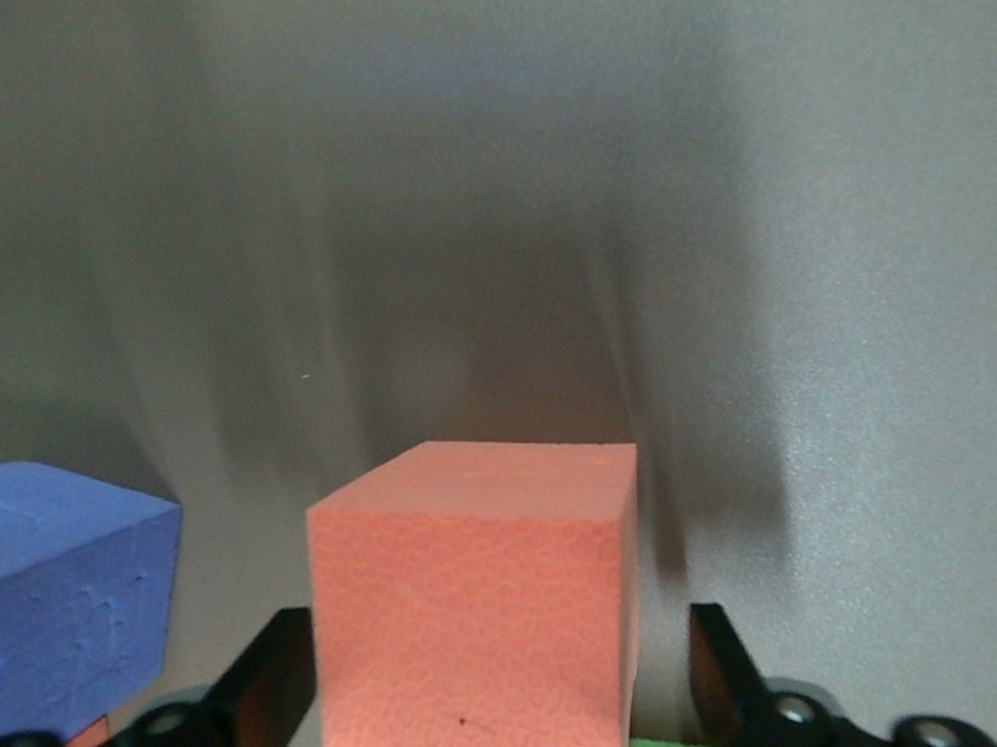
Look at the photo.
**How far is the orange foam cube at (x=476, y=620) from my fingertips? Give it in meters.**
0.047 meters

